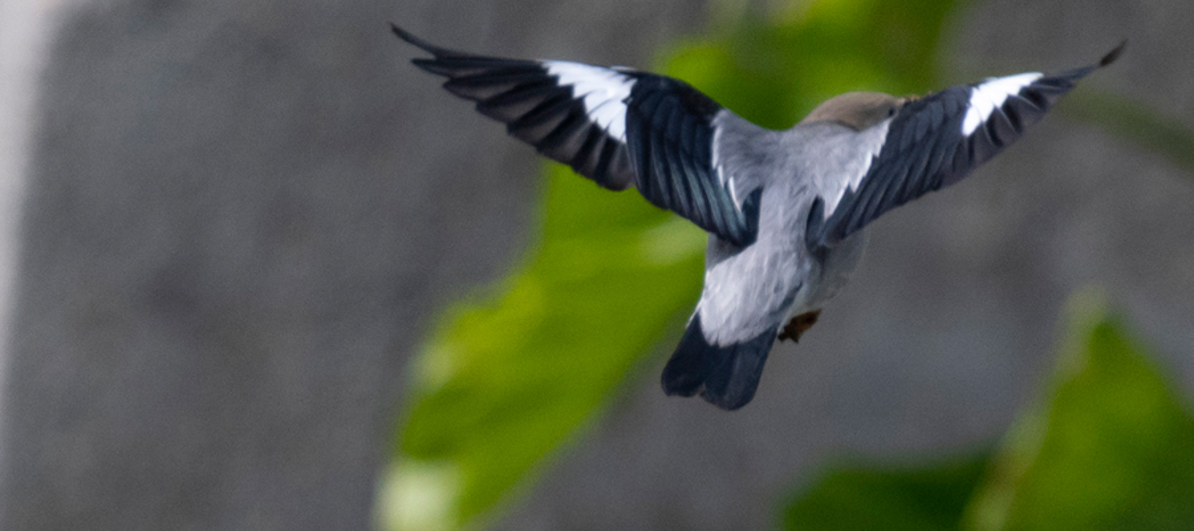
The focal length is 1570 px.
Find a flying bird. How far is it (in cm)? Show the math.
Location: (752, 179)
Edge pixels: (418, 63), (1108, 63)
Apparent span = 1108 − 418 = 690 px
Real span ≈ 30.0 cm
Depth = focal length × real span / apparent span = 1570 × 30.0 / 690 = 68.3 cm
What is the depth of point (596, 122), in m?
0.752
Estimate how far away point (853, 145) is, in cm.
70.6
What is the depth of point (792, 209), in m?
0.689
